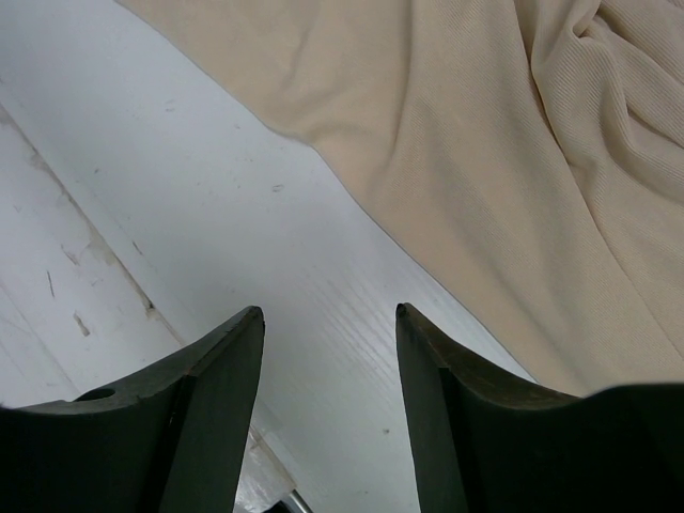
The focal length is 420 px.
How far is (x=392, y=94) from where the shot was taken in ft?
0.676

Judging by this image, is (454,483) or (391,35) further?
(391,35)

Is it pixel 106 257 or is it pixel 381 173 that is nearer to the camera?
pixel 381 173

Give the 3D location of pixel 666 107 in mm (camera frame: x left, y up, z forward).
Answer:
(-134, 63, 174)

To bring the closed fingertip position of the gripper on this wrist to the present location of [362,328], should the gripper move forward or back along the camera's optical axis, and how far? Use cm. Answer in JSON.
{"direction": "forward", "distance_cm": 8.1}

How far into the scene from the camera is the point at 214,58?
0.769ft

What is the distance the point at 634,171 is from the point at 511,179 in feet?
0.163

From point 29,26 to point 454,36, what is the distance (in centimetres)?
27.2

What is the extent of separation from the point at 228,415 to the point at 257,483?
188 mm

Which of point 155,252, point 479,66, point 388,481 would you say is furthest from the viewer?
point 155,252

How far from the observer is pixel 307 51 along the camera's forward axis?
8.58 inches

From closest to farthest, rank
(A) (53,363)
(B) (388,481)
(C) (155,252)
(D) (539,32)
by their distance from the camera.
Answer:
(D) (539,32) → (B) (388,481) → (C) (155,252) → (A) (53,363)

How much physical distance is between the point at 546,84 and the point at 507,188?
4.7 cm

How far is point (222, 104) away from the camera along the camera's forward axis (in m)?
0.238

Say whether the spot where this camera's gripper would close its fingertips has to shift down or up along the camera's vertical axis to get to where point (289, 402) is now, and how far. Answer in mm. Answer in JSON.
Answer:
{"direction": "down", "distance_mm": 65}

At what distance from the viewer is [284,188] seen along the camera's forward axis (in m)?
0.233

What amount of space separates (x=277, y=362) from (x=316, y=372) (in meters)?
0.025

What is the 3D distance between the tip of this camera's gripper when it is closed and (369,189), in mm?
87

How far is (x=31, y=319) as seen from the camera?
29.7 centimetres

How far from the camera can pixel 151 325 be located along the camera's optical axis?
270mm

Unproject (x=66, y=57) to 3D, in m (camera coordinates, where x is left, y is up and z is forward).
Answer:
(0.176, 0.129, 0.266)

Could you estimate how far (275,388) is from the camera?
0.250 m

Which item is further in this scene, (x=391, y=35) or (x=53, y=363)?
(x=53, y=363)

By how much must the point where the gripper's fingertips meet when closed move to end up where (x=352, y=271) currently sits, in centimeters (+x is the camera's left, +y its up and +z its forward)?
(-1.0, 1.3, 7.9)

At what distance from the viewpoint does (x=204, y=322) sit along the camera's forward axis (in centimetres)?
25.9

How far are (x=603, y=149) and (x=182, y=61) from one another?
225 millimetres

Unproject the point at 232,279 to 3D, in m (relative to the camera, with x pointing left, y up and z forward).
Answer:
(0.066, -0.012, 0.249)
